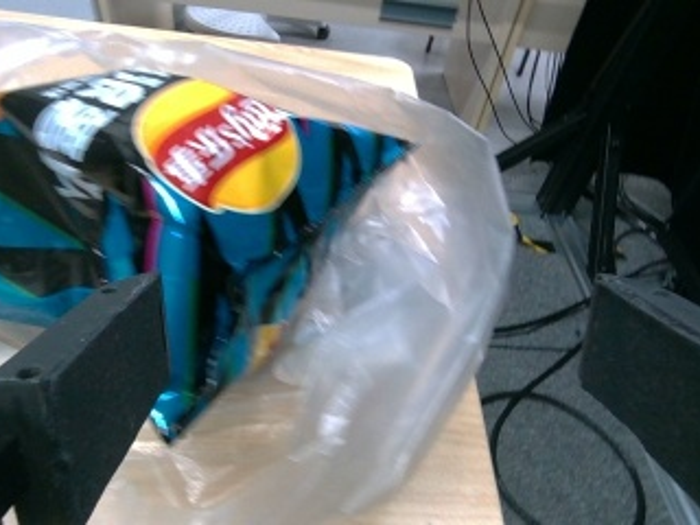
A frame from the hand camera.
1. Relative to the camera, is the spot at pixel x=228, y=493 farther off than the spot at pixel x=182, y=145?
yep
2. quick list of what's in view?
chip bag, clear plastic bag, wooden table, black cables, gripper jaws
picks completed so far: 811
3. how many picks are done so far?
811 picks are done so far.
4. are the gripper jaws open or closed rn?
open
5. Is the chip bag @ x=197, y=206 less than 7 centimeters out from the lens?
nope
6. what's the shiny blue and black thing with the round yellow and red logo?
a bag of chips
